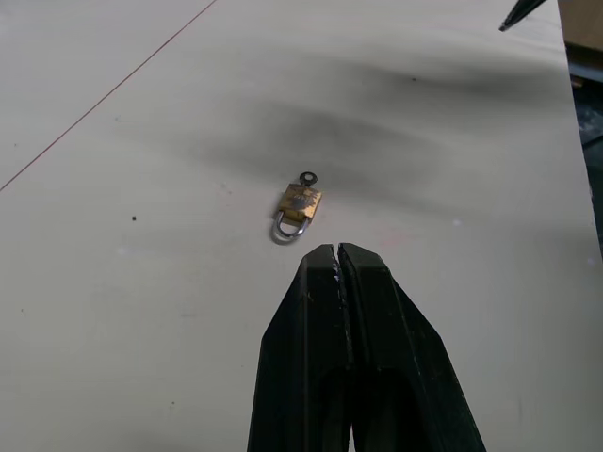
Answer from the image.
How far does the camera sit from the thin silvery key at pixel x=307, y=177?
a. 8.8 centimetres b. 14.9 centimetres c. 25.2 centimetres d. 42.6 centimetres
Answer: c.
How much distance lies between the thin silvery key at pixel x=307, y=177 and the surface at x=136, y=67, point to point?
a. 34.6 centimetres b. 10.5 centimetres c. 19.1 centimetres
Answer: c.
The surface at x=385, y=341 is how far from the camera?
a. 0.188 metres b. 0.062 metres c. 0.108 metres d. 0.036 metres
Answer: b.
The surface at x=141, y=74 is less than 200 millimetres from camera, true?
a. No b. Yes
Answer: a.
